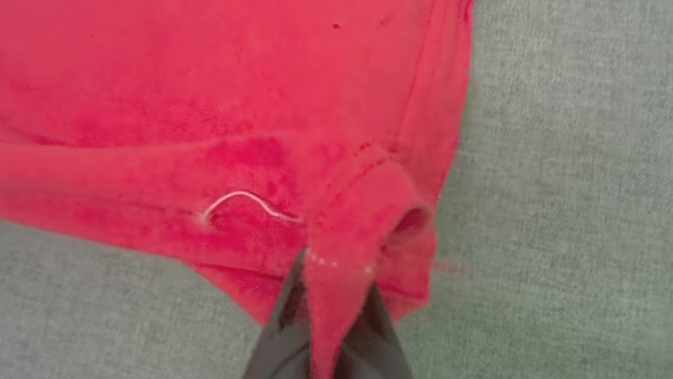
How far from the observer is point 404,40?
6.14 inches

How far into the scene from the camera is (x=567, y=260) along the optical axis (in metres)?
0.147

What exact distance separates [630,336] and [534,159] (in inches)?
2.23

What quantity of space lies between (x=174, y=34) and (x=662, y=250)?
17.1cm

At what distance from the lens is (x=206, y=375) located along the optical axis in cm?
15.6

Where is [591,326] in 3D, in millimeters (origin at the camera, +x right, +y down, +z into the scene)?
(72, 39, 142)

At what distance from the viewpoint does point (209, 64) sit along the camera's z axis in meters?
0.167

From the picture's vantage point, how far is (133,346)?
16.1 centimetres

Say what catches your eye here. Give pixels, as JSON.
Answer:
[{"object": "loose white thread", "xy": [239, 193]}]

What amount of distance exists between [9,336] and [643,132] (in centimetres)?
22.2

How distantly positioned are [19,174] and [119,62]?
51 mm

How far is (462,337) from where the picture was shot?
14.7 centimetres

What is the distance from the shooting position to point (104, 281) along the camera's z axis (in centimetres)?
16.7

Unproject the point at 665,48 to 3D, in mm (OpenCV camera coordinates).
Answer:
(107, -46, 160)

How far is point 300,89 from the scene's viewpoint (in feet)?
0.516
